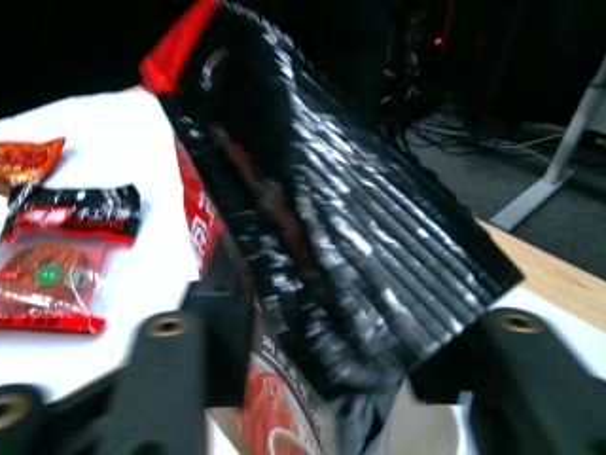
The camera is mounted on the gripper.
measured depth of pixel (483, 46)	1.70 meters.
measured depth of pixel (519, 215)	1.41 meters.
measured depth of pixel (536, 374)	0.06 meters.
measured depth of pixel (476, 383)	0.07 meters.
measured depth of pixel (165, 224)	0.36 meters.
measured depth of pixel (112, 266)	0.32 meters.
